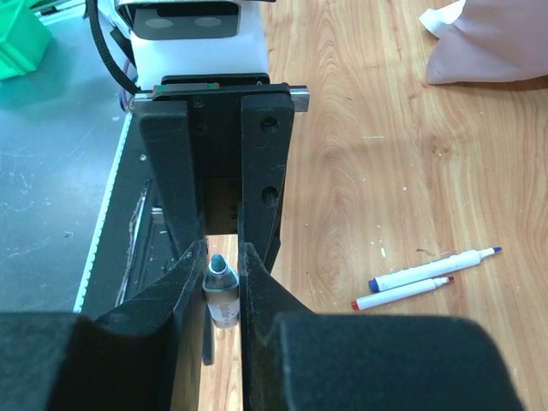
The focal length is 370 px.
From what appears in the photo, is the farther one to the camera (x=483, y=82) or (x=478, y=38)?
(x=483, y=82)

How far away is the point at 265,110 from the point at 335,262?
0.786 ft

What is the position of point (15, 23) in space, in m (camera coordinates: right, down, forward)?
(-0.461, -0.326, 0.610)

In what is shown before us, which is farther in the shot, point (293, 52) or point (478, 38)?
point (293, 52)

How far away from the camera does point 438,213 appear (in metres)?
0.359

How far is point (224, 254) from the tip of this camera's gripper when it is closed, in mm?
249

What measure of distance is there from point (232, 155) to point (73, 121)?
1.659ft

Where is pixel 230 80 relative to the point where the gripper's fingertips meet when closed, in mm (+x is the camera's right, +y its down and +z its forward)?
(1, -73, 11)

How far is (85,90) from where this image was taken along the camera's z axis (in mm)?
590

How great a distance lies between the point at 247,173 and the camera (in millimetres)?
162

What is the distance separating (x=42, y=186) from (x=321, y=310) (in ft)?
1.434

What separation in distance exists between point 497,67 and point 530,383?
27.4cm

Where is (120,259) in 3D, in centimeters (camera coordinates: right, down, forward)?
(-18.2, 6.4, 41.9)

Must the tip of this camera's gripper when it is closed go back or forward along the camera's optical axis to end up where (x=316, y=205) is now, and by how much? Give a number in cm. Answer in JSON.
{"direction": "forward", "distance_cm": 24.5}

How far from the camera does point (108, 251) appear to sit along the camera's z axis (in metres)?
0.429

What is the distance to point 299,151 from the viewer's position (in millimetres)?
428

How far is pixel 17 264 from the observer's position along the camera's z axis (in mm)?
456

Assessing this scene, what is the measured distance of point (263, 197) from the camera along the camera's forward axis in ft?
0.554

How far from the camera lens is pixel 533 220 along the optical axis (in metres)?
0.337

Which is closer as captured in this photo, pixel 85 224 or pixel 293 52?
pixel 85 224

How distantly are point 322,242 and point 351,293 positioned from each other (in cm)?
5.6

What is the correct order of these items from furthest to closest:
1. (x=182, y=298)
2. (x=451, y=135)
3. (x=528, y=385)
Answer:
1. (x=451, y=135)
2. (x=528, y=385)
3. (x=182, y=298)

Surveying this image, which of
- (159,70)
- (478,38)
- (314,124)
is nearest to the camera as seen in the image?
(159,70)

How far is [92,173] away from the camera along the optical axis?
19.47 inches

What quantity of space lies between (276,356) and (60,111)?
67.4 cm

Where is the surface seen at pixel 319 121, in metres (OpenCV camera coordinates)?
(0.053, -0.100, 0.441)

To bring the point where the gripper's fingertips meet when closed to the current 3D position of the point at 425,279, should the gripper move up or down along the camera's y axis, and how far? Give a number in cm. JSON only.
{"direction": "down", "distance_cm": 4.5}
